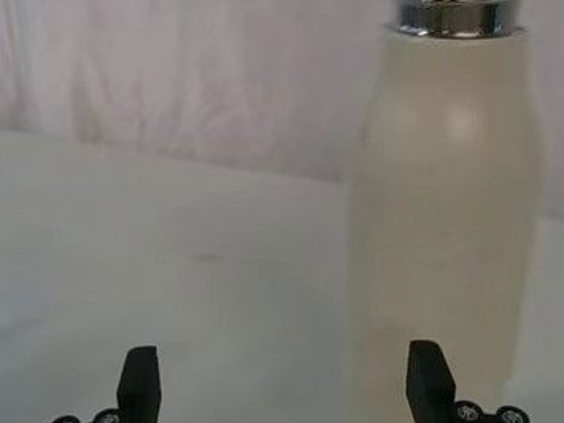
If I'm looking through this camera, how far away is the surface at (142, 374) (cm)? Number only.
15.9

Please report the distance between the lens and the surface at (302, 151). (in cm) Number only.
65.0

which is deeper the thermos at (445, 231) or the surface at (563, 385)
surface at (563, 385)

